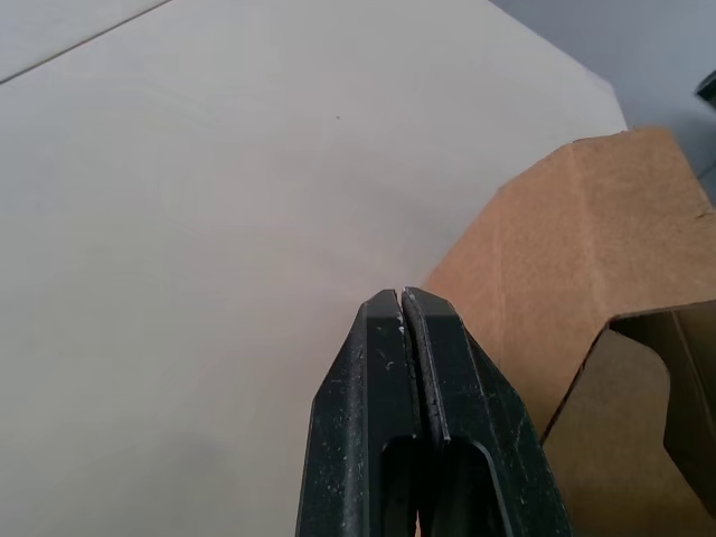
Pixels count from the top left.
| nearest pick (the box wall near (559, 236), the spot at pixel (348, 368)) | the spot at pixel (348, 368) |
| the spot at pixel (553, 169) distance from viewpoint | 0.109 meters |
